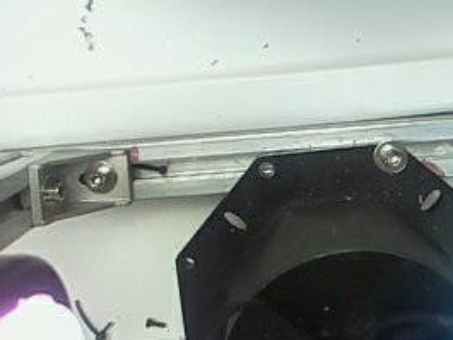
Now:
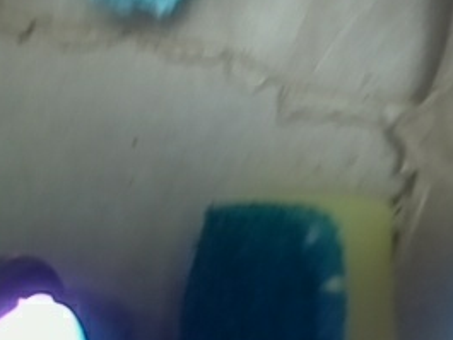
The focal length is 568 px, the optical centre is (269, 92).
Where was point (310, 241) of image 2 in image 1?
out of view
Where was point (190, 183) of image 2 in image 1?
out of view
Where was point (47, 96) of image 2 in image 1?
out of view
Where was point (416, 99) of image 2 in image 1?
out of view
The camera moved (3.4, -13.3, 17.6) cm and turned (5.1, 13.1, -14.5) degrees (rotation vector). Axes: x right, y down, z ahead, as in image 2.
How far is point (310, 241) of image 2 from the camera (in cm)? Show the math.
Match in image 1: out of view, so can't triangulate
Estimated depth ≈ 7.7 cm
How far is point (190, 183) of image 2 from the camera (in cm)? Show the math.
Match in image 1: out of view, so can't triangulate
Estimated depth ≈ 10.6 cm
